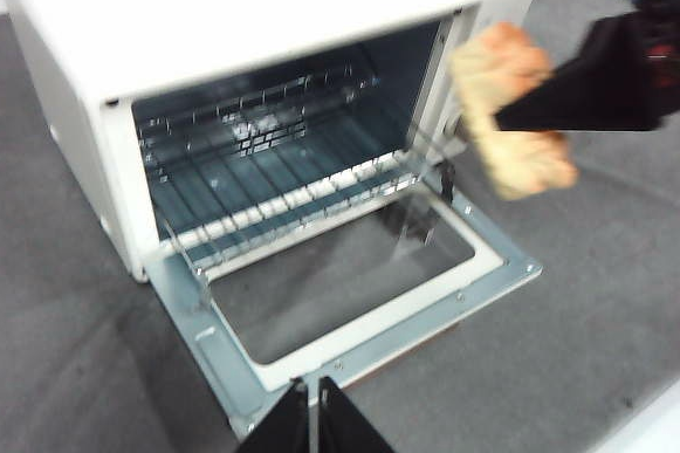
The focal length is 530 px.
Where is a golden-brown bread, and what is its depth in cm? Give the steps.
Pixel: (499, 66)
Edge pixels: (490, 27), (531, 193)
Size in pixels = sqrt((531 - 490)^2 + (193 - 27)^2) = 171 px
True size: about 10.5 cm
Depth = focal length * true size / size in pixels = 530 * 10.5 / 171 = 32.5 cm
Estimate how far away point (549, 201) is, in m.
0.561
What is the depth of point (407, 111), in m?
0.471
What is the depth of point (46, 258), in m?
0.459
